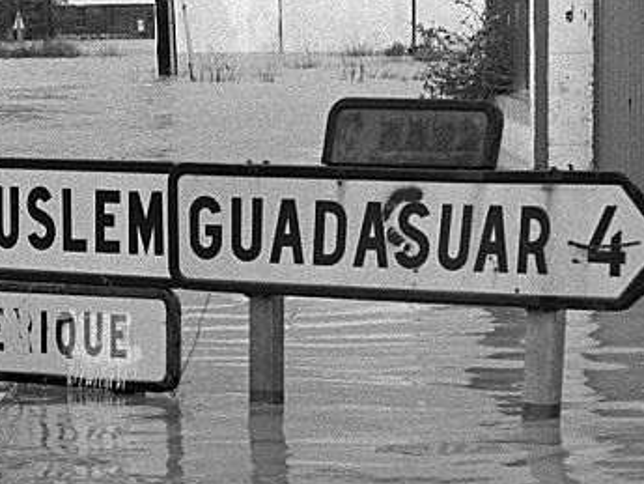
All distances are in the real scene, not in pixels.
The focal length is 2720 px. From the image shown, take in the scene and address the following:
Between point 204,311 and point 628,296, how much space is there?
188 inches

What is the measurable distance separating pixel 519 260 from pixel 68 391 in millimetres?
2035

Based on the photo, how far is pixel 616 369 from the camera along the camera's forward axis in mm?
10722

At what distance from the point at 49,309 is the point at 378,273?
139 cm

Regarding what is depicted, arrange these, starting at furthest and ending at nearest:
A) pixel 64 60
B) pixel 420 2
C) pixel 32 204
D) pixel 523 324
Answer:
1. pixel 64 60
2. pixel 420 2
3. pixel 523 324
4. pixel 32 204

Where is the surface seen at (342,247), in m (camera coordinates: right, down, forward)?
(0.07, 0.02, 9.05)

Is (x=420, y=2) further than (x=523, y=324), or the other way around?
(x=420, y=2)

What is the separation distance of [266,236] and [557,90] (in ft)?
38.5

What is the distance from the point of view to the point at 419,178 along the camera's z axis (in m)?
8.90

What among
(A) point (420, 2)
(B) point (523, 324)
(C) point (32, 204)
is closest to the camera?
(C) point (32, 204)

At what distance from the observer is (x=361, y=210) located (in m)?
9.02

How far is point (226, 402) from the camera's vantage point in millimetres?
9730

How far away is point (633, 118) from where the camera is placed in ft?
61.7

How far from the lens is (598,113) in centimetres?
2053

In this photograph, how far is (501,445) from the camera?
8.67m

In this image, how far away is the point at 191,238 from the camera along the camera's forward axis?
9308 mm

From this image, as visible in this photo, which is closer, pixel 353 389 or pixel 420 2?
pixel 353 389

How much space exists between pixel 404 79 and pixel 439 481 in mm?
37889

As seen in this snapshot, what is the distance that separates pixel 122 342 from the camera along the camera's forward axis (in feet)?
31.8

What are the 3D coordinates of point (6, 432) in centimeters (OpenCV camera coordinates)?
(-105, 63, 902)

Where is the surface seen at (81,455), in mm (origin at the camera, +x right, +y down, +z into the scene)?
(-760, 672, 8547)

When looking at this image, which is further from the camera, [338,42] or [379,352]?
[338,42]

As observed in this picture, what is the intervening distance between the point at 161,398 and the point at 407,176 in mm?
1468
